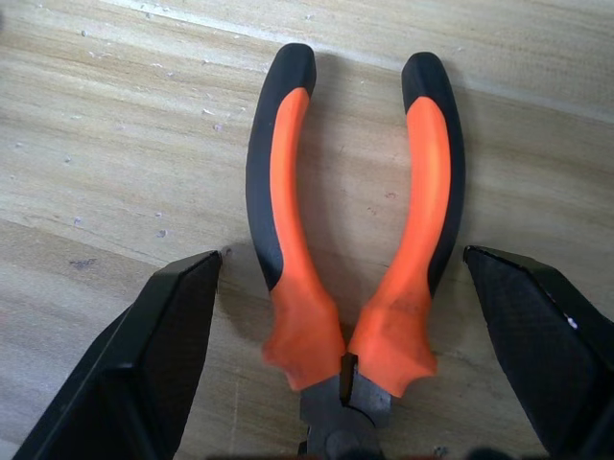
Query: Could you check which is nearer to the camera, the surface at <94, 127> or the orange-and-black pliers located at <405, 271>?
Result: The orange-and-black pliers located at <405, 271>
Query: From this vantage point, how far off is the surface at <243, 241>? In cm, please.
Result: Roughly 10.9 cm
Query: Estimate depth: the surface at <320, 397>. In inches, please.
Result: Roughly 3.4 in
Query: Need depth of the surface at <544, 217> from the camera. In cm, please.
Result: Roughly 10.9 cm
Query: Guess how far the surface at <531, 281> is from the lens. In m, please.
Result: Roughly 0.075 m
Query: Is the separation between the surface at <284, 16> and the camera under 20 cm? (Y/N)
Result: Y
